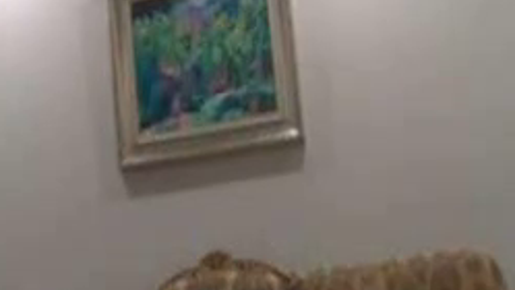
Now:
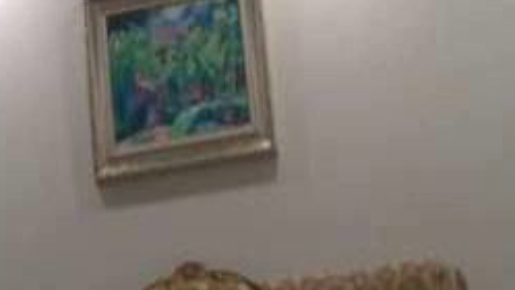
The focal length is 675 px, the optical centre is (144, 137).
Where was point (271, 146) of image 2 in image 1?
[299, 134]
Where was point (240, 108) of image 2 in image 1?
[267, 96]
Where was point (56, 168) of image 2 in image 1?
[80, 157]
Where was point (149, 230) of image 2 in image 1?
[175, 220]
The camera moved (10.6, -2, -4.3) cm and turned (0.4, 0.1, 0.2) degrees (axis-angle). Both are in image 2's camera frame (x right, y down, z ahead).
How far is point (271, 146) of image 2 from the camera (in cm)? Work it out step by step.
Match in image 1: (299, 134)
Lens distortion: small
Without the rotation = (299, 134) rotated by (-0.4, -0.1, -0.2) degrees = (298, 138)
Disparity in x = 298 - 271 = 27 px
Pixels from centre = 298 - 144 = 154 px
Depth = (focal length * move right - pixels from centre * move ahead) / disparity = (675 * 10.6 - 154 * (-4.3)) / 27 = (7155 - (-662.2)) / 27 = 7817.2 / 27 = 289.5 cm
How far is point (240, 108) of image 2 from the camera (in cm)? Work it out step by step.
Match in image 1: (267, 96)
Lens distortion: small, but non-square pixels can throw off triangulation
Estimated depth ~ 293.9 cm
